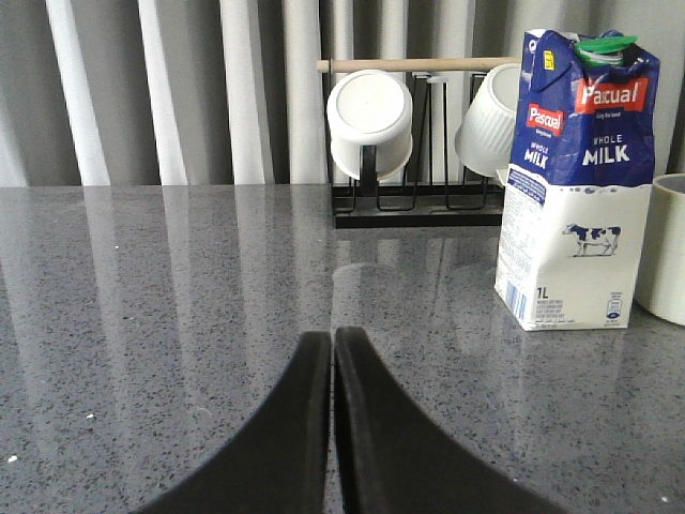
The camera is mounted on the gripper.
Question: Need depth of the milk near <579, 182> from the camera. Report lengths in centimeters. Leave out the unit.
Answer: 32.7

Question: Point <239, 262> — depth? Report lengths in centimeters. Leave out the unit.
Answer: 49.8

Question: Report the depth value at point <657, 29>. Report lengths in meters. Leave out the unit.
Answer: 0.710

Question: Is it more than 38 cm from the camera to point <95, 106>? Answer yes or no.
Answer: Yes

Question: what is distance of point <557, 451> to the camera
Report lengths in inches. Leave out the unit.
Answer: 10.5

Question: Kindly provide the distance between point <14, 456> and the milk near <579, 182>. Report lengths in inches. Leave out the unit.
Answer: 13.8

